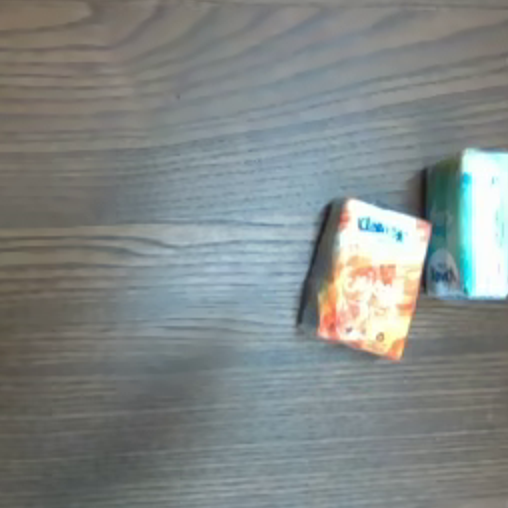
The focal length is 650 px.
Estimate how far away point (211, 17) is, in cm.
36.1
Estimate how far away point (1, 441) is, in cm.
33.0
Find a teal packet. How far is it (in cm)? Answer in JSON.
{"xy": [473, 177], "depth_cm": 32.4}
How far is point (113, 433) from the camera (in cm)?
33.8
